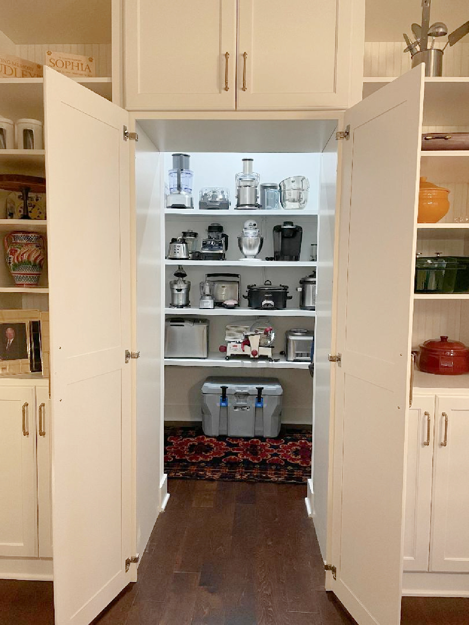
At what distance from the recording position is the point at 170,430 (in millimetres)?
4480

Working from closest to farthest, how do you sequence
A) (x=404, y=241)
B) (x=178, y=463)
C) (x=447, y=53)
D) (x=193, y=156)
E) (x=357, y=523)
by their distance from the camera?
1. (x=404, y=241)
2. (x=357, y=523)
3. (x=447, y=53)
4. (x=178, y=463)
5. (x=193, y=156)

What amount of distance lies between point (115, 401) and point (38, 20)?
183 centimetres

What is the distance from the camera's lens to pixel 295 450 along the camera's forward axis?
3.99 meters

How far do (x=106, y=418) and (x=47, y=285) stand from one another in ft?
2.90

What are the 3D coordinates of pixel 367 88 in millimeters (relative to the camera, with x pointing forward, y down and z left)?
(2256, -1012, -604)

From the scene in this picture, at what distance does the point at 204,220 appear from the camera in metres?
4.47

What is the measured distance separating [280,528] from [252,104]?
2229 millimetres

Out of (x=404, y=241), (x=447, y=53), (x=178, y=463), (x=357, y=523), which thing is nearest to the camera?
(x=404, y=241)

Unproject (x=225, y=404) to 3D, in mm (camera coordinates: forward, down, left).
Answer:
(4230, 784, 74)

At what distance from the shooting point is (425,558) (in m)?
2.20

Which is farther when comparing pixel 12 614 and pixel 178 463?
pixel 178 463

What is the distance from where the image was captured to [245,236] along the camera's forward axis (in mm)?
4195

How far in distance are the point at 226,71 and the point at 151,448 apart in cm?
189

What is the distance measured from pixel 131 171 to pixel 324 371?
1.30m

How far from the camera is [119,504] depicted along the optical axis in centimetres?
220

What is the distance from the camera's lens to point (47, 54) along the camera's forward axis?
216 centimetres

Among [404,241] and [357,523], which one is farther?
[357,523]

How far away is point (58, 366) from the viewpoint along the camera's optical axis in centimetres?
177

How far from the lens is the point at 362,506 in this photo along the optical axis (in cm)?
202

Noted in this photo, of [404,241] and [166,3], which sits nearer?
[404,241]

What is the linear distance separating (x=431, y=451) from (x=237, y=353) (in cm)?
225

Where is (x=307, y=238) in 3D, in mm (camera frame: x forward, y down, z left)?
(4441, -656, -650)
